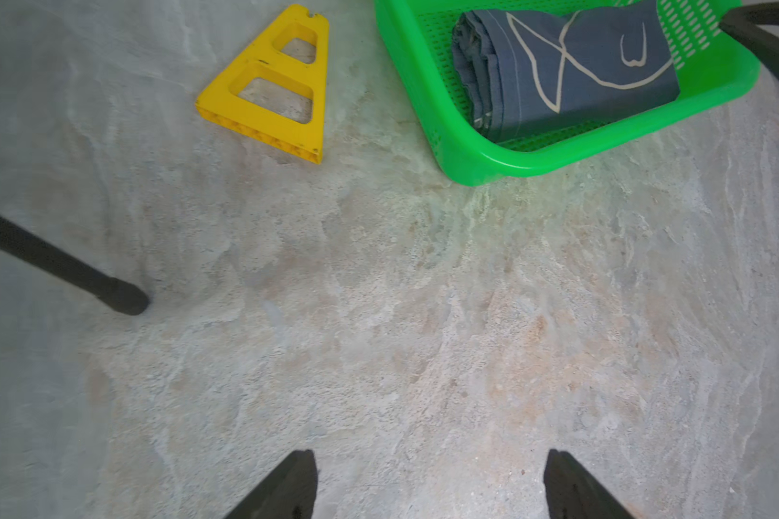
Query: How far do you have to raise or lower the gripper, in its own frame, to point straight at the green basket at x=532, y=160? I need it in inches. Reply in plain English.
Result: For the arm to point straight at the green basket at x=532, y=160, its up/down shift in gripper coordinates is 2.1 in up.
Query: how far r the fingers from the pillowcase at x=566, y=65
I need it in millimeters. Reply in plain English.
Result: The distance separating the pillowcase at x=566, y=65 from the fingertips is 331 mm.
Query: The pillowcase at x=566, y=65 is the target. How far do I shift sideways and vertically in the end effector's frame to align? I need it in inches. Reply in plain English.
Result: The in-plane displacement from the gripper axis to the pillowcase at x=566, y=65 amounts to 4.8 in to the right and 4.5 in up.
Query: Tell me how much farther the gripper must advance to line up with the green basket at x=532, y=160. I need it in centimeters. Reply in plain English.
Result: The forward distance from the fingertips along the tool axis to the green basket at x=532, y=160 is 16.4 cm.
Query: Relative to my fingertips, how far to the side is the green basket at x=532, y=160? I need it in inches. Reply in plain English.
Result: I need to move sideways to line up with the green basket at x=532, y=160, and the move is 2.6 in to the right.
